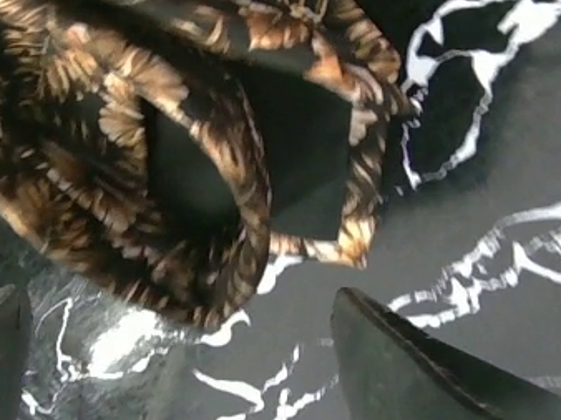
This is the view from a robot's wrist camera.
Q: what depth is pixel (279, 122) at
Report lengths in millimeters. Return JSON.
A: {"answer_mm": 141}
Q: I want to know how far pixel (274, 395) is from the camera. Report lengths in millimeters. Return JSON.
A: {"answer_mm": 202}
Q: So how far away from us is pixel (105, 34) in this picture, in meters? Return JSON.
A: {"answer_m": 0.105}
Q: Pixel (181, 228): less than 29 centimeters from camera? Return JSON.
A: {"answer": true}
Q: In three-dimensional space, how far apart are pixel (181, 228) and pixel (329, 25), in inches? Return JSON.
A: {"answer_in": 2.4}
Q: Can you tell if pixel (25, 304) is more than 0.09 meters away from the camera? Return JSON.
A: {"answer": true}
